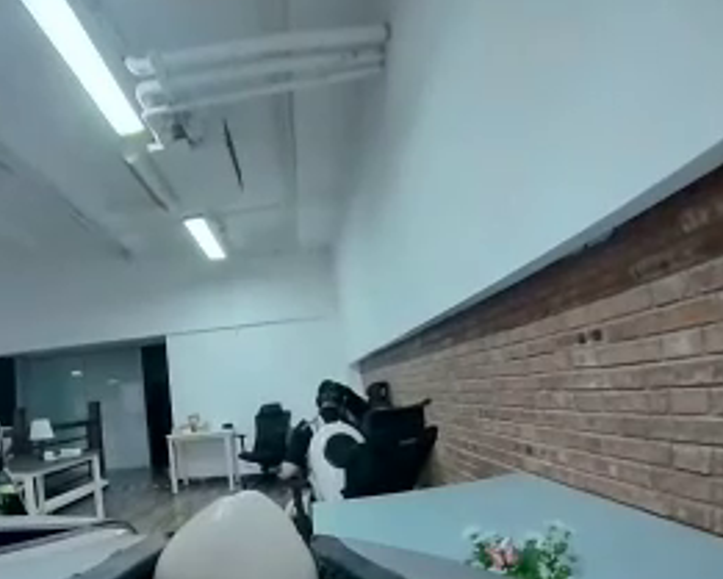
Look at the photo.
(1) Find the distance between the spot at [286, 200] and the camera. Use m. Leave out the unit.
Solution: 4.39
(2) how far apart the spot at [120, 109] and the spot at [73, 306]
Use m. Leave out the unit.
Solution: 3.82
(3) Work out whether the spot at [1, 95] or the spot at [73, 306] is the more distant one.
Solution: spot at [73, 306]
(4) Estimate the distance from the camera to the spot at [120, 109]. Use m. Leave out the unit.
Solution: 2.08
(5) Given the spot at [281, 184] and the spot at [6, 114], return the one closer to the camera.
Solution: spot at [6, 114]
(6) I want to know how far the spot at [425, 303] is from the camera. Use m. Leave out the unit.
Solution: 2.15
